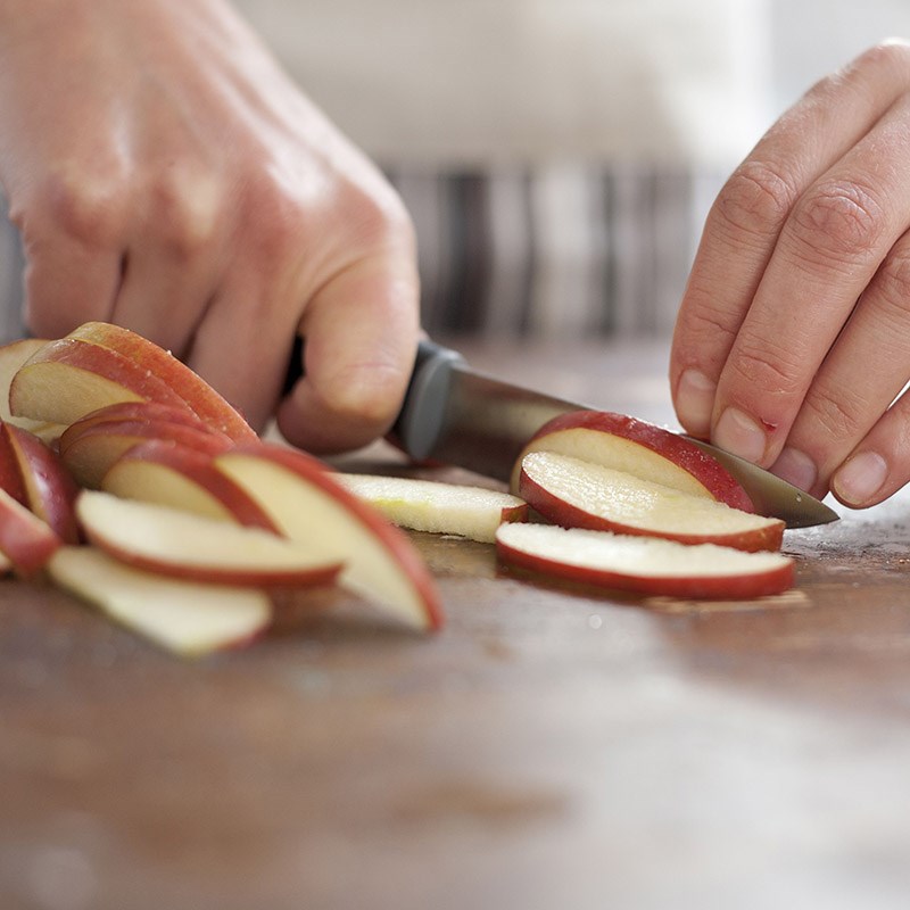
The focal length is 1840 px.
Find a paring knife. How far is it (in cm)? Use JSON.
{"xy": [512, 416], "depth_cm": 47.5}
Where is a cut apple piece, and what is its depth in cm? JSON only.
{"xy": [644, 563], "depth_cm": 38.1}
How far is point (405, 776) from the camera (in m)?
0.301
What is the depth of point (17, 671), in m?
0.331
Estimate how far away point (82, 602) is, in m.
0.359
